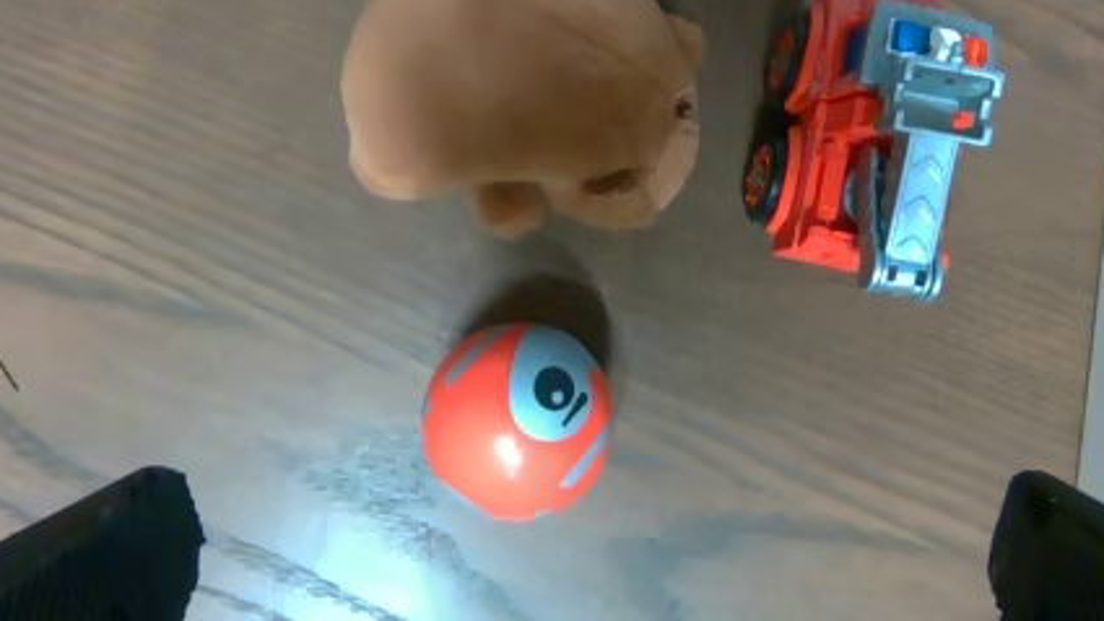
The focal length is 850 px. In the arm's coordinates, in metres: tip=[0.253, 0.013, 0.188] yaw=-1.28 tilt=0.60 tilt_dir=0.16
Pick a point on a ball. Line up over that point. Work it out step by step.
Ball: pixel (518, 422)
Spot straight below the gripper: (533, 406)
Gap right in the picture: about -0.005 m
Gap up in the picture: about -0.005 m
Picture right, in the arm's axes = (cos(yaw), sin(yaw)) = (cos(-1.28), sin(-1.28)) = (0.287, -0.958)
Picture up, in the arm's axes = (-sin(yaw), cos(yaw)) = (0.958, 0.287)
Move = gap right * picture right + gap up * picture up = -0.005 * (0.287, -0.958) + (-0.005) * (0.958, 0.287) = (-0.006, 0.003) m
Target = tip + move = (0.253, 0.013) + (-0.006, 0.003) = (0.247, 0.016) m
Length of the move = sqrt((-0.006)^2 + 0.003^2) = 0.007 m
Lined up already (within 0.02 m)? 0.007 < 0.02, so yes
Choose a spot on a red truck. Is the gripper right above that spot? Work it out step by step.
Red truck: pixel (876, 139)
Spot straight below the gripper: (533, 406)
Gap right in the picture: about 0.097 m
Gap up in the picture: about 0.076 m
Picture right, in the arm's axes = (cos(yaw), sin(yaw)) = (cos(-1.28), sin(-1.28)) = (0.287, -0.958)
Picture up, in the arm's axes = (-sin(yaw), cos(yaw)) = (0.958, 0.287)
Move = gap right * picture right + gap up * picture up = 0.097 * (0.287, -0.958) + 0.076 * (0.958, 0.287) = (0.101, -0.071) m
Target = tip + move = (0.253, 0.013) + (0.101, -0.071) = (0.354, -0.058) m
Length of the move = sqrt(0.101^2 + (-0.071)^2) = 0.123 m
Lined up (within 0.02 m)? 0.123 >= 0.02, so no
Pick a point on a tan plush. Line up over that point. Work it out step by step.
Tan plush: pixel (513, 71)
Spot straight below the gripper: (533, 406)
Gap right in the picture: about -0.008 m
Gap up in the picture: about 0.086 m
Picture right, in the arm's axes = (cos(yaw), sin(yaw)) = (cos(-1.28), sin(-1.28)) = (0.287, -0.958)
Picture up, in the arm's axes = (-sin(yaw), cos(yaw)) = (0.958, 0.287)
Move = gap right * picture right + gap up * picture up = -0.008 * (0.287, -0.958) + 0.086 * (0.958, 0.287) = (0.080, 0.032) m
Target = tip + move = (0.253, 0.013) + (0.080, 0.032) = (0.333, 0.045) m
Length of the move = sqrt(0.080^2 + 0.032^2) = 0.086 m
Lined up already (within 0.02 m)? 0.086 >= 0.02, so no
